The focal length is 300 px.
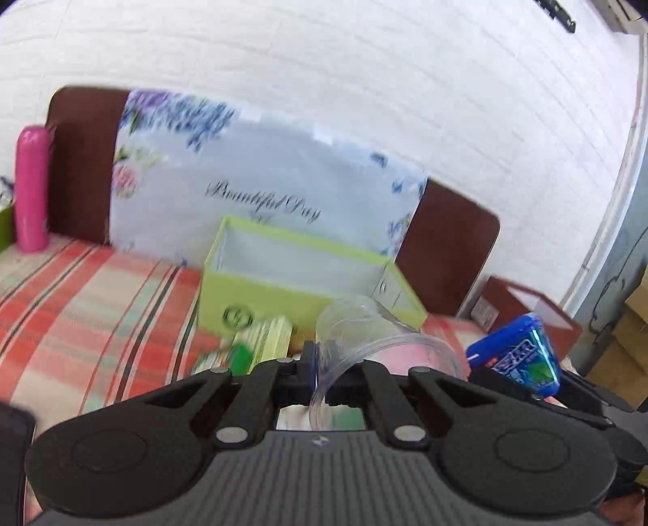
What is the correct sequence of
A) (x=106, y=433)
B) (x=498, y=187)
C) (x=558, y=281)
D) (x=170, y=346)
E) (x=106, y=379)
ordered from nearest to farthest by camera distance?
(x=106, y=433)
(x=106, y=379)
(x=170, y=346)
(x=498, y=187)
(x=558, y=281)

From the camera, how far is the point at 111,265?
14.33 inches

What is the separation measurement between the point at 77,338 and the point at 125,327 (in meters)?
0.061

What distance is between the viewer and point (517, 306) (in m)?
0.503

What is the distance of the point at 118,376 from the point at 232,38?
0.446m

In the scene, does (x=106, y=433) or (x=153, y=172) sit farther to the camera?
(x=153, y=172)

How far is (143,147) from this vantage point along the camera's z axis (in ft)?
1.126

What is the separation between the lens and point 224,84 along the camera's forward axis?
34.8 cm

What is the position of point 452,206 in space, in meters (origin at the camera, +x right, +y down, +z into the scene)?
(0.233, -0.117, 0.483)

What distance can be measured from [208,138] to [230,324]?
0.820ft

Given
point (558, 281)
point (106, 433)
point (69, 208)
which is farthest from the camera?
point (558, 281)

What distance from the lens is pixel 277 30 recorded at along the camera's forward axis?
0.319 m

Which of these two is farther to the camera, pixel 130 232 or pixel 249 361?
pixel 130 232

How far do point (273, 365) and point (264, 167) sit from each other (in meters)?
0.353

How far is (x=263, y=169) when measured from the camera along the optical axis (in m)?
0.399

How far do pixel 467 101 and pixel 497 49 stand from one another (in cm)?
13.9

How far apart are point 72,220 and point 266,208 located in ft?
1.108

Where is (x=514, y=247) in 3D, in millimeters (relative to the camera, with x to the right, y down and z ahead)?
(446, -61, 582)

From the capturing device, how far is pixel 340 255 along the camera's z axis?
477 mm

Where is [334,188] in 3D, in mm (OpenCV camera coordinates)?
(22, -125, 431)

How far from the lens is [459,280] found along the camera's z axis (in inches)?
22.12

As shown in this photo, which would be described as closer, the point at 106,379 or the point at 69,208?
the point at 106,379

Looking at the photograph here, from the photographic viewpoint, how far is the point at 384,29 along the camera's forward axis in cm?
33.7
